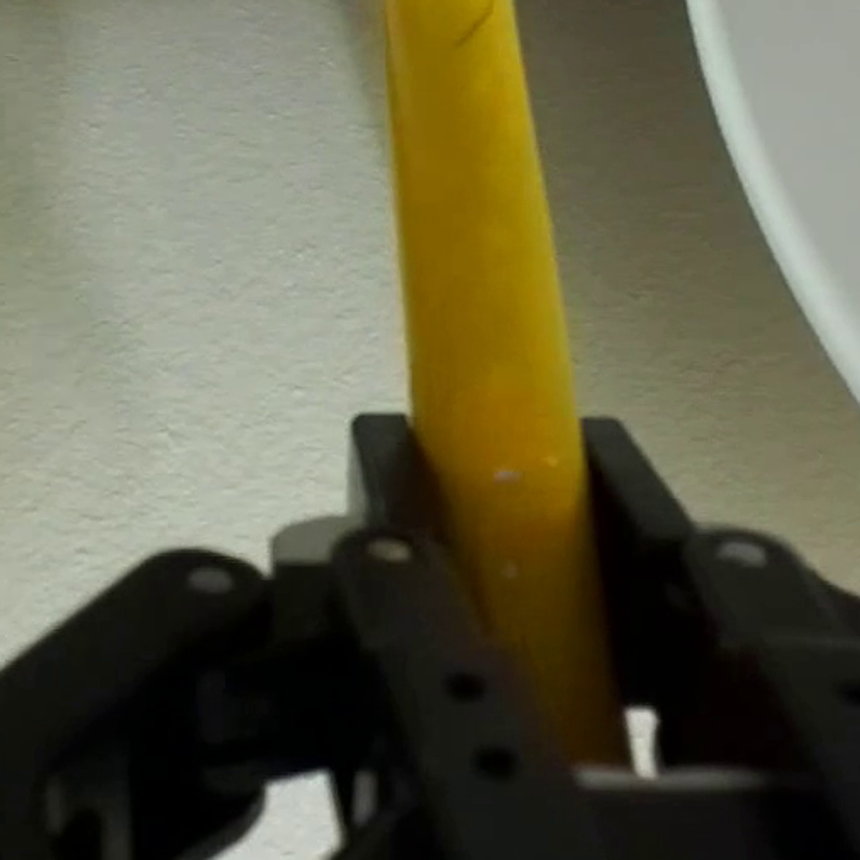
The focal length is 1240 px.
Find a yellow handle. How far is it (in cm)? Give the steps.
Position in the image: (475, 245)
Edge pixels: (400, 264), (551, 242)
Apparent span = √((551 − 400)² + (264 − 242)²) = 153 px
Actual span ≈ 2.0 cm
Distance = focal length × actual span ÷ apparent span = 1240 × 2.0 ÷ 153 = 16.2 cm
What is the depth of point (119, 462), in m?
0.67
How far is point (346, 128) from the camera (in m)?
0.80
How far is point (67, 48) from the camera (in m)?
0.82
